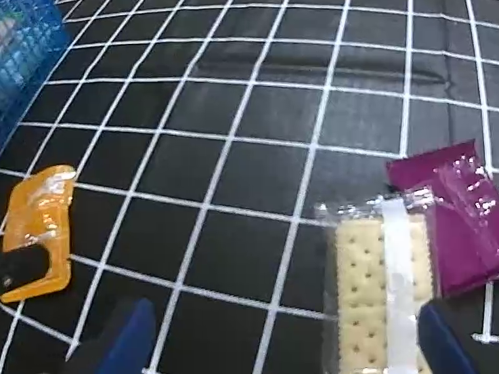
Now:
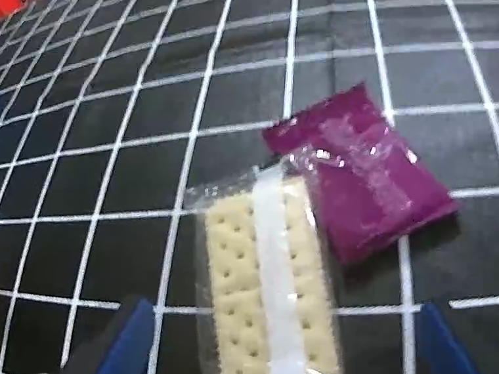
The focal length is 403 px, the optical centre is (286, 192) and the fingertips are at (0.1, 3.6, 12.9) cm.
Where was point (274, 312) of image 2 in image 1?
[395, 329]
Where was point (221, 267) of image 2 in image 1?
[349, 282]
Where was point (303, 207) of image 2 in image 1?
[424, 243]
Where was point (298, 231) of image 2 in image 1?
[420, 264]
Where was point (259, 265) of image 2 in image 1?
[385, 286]
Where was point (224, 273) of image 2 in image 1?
[352, 288]
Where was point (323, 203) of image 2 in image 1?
[437, 241]
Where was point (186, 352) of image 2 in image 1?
[301, 351]
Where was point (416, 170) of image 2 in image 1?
out of view
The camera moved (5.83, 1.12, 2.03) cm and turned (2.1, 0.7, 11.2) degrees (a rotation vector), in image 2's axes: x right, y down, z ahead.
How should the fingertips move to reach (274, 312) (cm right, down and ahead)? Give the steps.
Same point in image 1: (395, 329)
Lens distortion: significant, but it mostly cancels in the depth
Corrected for the turn = (395, 329) rotated by (-2.1, -0.7, -11.2) degrees = (417, 321)
Disparity in x = 417 - 274 = 143 px
Pixels from centre = 417 - 286 = 131 px
Depth = (focal length * move right - pixels from centre * move ahead) / disparity = (403 * 5.83 - 131 * 2.03) / 143 = (2349.49 - 265.93) / 143 = 2083.56 / 143 = 14.6 cm
Right of the camera ~ -0.4 cm
Down from the camera ~ 4.5 cm
From the fingertips = (right, down, depth) - fingertips = (-0.4, 4.5, 14.6) - (0.1, 3.6, 12.9) = (-0.5, 0.9, 1.7) cm
If I closed now, would that point be between the fingertips? maybe
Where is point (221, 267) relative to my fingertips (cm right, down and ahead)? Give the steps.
Same point in image 1: (349, 282)
Lens distortion: small
Corrected for the turn = (349, 282) rotated by (-2.1, -0.7, -11.2) degrees = (362, 284)
Disparity in x = 362 - 221 = 141 px
Pixels from centre = 362 - 286 = 76 px
Depth = (focal length * move right - pixels from centre * move ahead) / disparity = (403 * 5.83 - 76 * 2.03) / 141 = (2349.49 - 154.28) / 141 = 2195.21 / 141 = 15.6 cm
Right of the camera = (x - centre x) * depth / focal length = (221 - 286) * 15.6 / 403 = -2.5 cm
Down from the camera = (y - centre y) * depth / focal length = (267 - 192) * 15.6 / 403 = 2.9 cm
From the fingertips = (right, down, depth) - fingertips = (-2.5, 2.9, 15.6) - (0.1, 3.6, 12.9) = (-2.6, -0.7, 2.7) cm
If I closed now, would that point be between the fingertips? no
